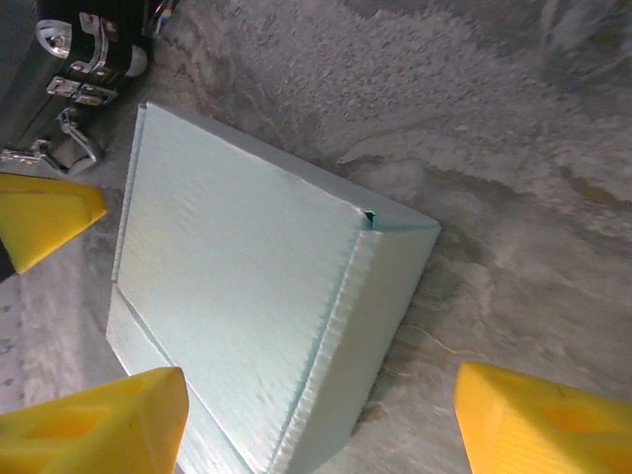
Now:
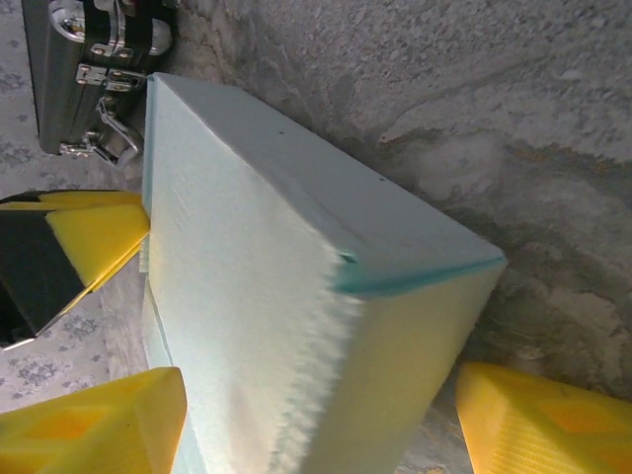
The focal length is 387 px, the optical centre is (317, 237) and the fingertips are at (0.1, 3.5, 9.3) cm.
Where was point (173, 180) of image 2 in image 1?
[174, 187]
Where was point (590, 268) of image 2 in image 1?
[473, 246]
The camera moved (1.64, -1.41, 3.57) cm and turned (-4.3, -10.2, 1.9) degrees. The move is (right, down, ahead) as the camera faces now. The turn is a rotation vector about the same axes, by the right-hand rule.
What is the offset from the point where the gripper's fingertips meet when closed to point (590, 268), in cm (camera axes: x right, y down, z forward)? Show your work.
Match in image 1: (473, 246)
Lens distortion: small
Without the rotation = (473, 246) rotated by (4.3, 10.2, -1.9) degrees = (560, 209)
Shift in y = 209 − 268 = -59 px
Pixels from centre = 209 − 237 = -28 px
Depth = (focal length × move down − pixels from centre × move ahead) ÷ shift = (387 × (-1.41) − (-28) × 3.57) ÷ (-59) = (-545.67 − (-99.96)) ÷ (-59) = -445.71 ÷ (-59) = 7.6 cm
Right of the camera = (x − centre x) × depth ÷ focal length = (590 − 317) × 7.6 ÷ 387 = 5.4 cm
Down from the camera = (y − centre y) × depth ÷ focal length = (268 − 237) × 7.6 ÷ 387 = 0.6 cm
From the fingertips = (right, down, depth) − fingertips = (5.4, 0.6, 7.6) − (0.1, 3.5, 9.3) = (5.3, -2.9, -1.7) cm
Would closing now pinch that exact spot? no
